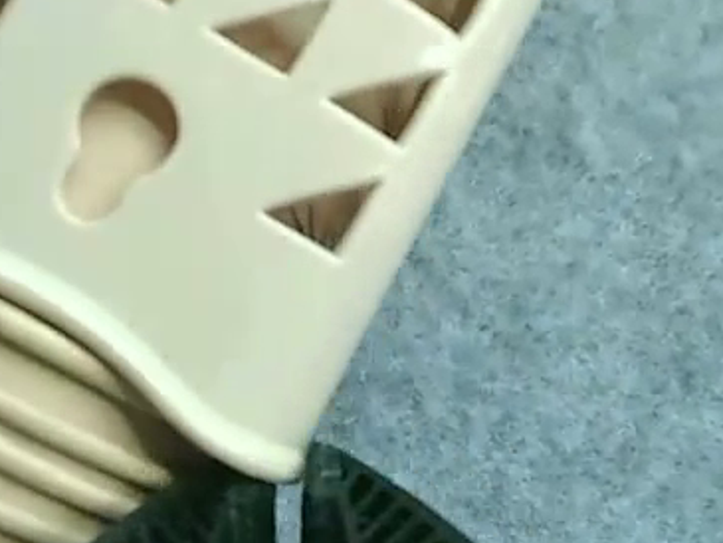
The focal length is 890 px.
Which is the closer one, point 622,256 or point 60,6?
point 60,6

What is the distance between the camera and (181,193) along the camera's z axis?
11.8 cm

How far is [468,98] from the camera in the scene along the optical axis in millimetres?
127

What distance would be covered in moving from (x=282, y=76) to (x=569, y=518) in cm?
13.4

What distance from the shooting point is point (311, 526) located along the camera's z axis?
11.3 cm

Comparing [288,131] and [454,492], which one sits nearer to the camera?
[288,131]

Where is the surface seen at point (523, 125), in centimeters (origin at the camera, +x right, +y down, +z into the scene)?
(3.7, -3.3, 20.5)

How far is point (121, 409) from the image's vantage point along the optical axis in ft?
0.400

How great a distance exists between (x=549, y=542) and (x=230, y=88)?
0.138m

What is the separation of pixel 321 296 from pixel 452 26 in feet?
0.139

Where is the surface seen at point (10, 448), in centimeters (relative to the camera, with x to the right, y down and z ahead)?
(-4.7, 2.4, 11.8)

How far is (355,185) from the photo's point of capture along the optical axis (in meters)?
0.122

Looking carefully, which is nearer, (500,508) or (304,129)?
(304,129)

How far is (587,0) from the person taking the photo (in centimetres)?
20.8

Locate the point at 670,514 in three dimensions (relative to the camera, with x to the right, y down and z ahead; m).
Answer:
(0.073, 0.058, 0.213)

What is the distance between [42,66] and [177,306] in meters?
0.035

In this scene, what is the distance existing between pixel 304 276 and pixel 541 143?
0.337 ft

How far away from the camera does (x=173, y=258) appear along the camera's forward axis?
0.387 feet

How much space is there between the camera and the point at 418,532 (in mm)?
107

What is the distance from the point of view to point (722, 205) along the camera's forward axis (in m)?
0.216
